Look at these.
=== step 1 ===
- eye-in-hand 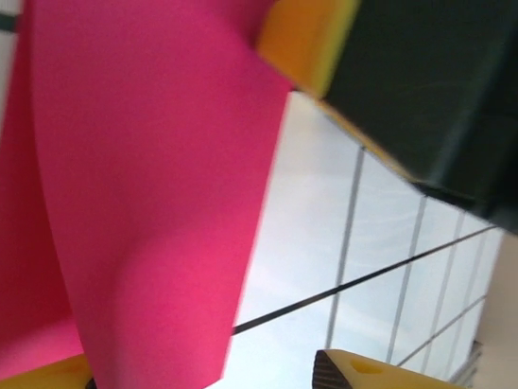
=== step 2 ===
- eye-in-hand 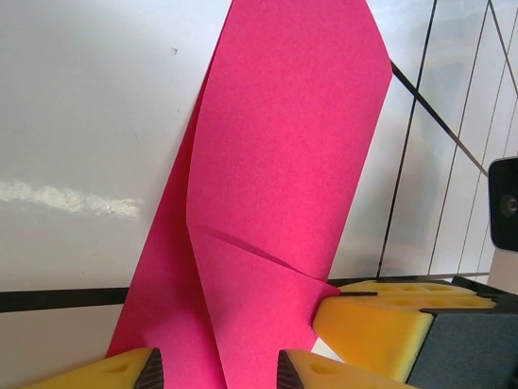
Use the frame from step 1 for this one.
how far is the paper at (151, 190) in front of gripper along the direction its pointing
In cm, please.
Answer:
3.7 cm
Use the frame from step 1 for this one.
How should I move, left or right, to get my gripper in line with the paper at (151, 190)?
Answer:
left
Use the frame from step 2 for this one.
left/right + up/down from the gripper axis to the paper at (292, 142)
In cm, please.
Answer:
right by 2.4 cm, then up by 4.3 cm
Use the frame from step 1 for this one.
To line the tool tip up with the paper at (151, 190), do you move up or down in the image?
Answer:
up
